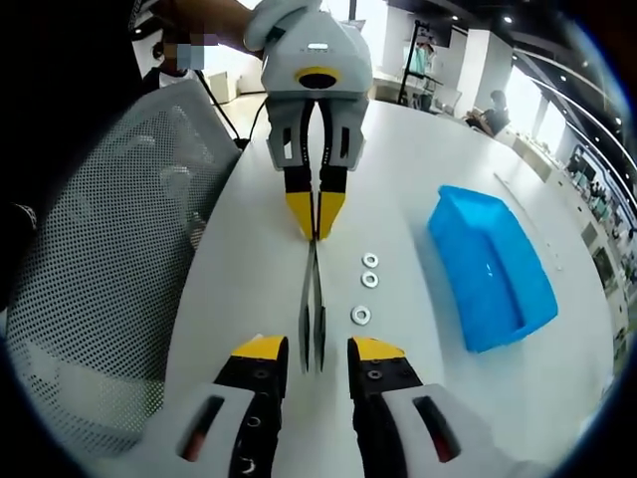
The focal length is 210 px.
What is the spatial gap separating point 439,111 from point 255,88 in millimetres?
3618

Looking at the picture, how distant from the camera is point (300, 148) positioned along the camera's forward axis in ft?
0.510

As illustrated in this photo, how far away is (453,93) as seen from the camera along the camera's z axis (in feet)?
7.382

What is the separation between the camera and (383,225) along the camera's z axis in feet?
0.716

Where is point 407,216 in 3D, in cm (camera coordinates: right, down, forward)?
(10.3, -3.2, 23.2)

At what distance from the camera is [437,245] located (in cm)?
20.2

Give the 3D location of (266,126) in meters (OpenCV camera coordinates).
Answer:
(-0.112, -0.243, 0.381)

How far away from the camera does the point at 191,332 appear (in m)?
0.131

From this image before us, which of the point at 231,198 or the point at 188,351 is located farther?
the point at 231,198

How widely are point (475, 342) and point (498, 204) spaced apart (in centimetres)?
18.3

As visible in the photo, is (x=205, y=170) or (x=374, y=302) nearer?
(x=374, y=302)

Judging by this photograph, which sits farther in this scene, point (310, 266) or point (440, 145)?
point (440, 145)

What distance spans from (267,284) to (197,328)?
69 millimetres

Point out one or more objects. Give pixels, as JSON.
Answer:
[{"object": "mesh chair", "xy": [110, 259]}]

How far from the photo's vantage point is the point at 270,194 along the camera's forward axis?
237mm

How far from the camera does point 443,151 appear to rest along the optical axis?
38.9 cm

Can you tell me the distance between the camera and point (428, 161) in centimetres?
33.7

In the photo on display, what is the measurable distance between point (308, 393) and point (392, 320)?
0.281ft
